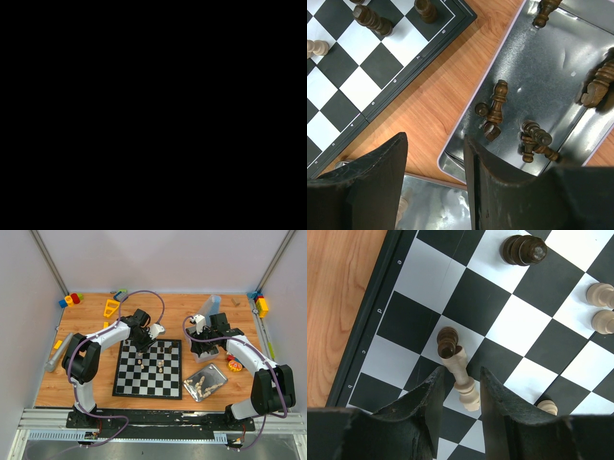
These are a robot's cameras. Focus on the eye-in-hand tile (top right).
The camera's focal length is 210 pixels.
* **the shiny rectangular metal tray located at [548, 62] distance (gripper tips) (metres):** 0.15
